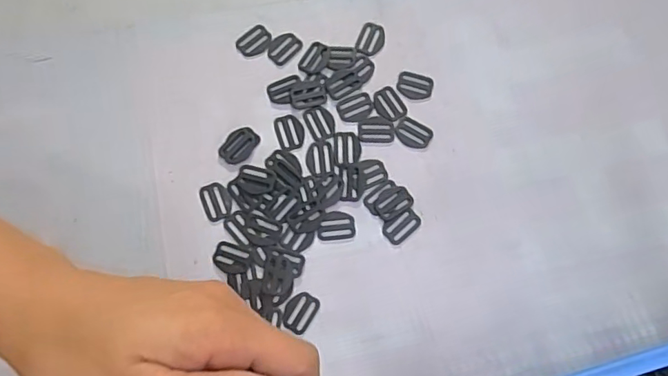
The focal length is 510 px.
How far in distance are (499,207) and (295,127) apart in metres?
0.19

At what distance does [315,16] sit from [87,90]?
218mm

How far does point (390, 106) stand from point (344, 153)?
0.202ft

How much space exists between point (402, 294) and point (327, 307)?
63 millimetres

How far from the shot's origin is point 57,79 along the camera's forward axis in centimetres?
45.9

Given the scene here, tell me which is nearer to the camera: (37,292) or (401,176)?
(37,292)

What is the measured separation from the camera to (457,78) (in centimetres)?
46.1

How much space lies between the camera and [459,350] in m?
0.41

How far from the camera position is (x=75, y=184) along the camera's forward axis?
431 mm

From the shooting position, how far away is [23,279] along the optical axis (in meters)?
0.19

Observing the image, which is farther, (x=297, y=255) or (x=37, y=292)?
(x=297, y=255)

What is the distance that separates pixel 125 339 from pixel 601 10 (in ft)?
1.65

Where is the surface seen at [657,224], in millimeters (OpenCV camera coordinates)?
(272, 31, 425)

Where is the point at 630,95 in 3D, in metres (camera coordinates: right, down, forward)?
(0.272, -0.085, 0.465)

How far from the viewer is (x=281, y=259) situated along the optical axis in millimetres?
421

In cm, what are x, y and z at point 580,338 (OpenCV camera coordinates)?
(20.0, 12.2, 41.1)

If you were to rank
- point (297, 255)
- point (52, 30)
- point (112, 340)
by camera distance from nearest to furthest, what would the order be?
1. point (112, 340)
2. point (297, 255)
3. point (52, 30)

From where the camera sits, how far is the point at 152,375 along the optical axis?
0.575 feet

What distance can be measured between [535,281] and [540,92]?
17.2cm

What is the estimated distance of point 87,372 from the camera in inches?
6.79

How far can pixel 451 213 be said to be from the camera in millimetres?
437

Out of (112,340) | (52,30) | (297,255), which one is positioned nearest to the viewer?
(112,340)

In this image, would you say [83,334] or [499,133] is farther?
[499,133]
